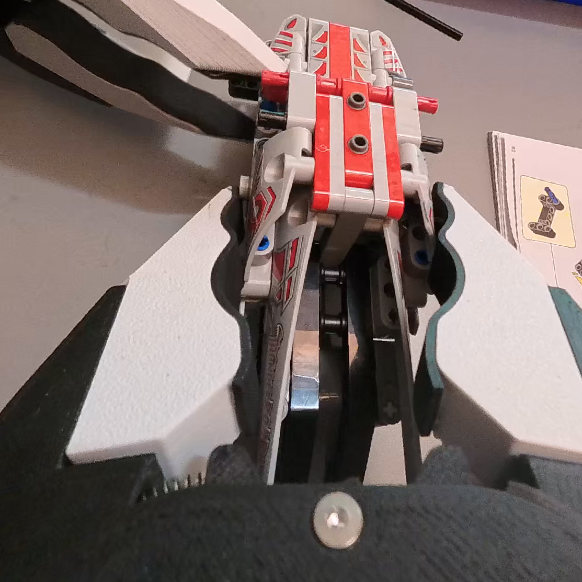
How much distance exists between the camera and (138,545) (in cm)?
5.5

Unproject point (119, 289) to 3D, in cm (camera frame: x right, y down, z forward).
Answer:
(-3.6, -0.2, 9.5)

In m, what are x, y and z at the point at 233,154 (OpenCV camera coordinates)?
(-0.028, -0.071, 0.209)

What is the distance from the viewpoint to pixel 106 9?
0.116 meters

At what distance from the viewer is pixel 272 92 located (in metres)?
0.120

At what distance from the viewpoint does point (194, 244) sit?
105 mm

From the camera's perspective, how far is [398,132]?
0.371ft

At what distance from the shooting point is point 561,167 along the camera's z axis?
0.738 ft

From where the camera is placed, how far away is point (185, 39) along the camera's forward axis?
116mm

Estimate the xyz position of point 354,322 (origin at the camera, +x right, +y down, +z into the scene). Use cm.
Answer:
(2.0, 0.8, 12.8)

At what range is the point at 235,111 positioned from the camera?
0.160 m

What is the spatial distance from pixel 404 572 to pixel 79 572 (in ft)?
0.115

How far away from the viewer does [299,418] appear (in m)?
0.117
